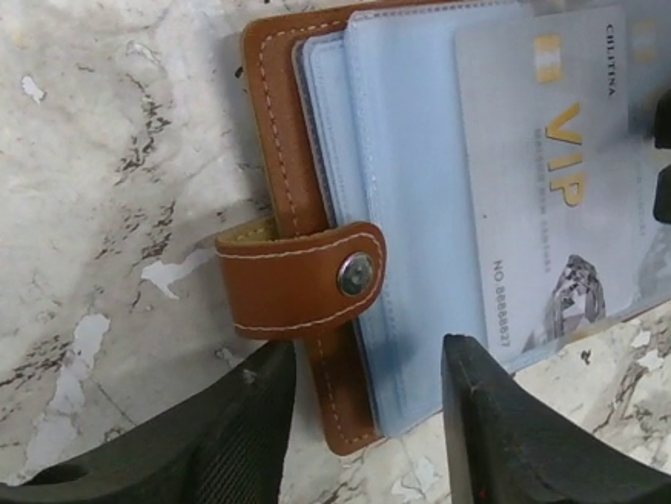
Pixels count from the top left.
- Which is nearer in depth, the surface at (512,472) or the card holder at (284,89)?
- The surface at (512,472) is in front.
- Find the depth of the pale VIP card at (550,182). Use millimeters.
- That's 168 millimeters.
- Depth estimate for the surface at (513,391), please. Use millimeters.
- Around 104 millimeters.
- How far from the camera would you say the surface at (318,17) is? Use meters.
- I'd estimate 0.138 meters.
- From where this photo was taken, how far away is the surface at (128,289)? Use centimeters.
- Around 14.5 centimeters.
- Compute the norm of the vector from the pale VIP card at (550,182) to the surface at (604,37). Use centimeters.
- Just about 4.0 centimeters.
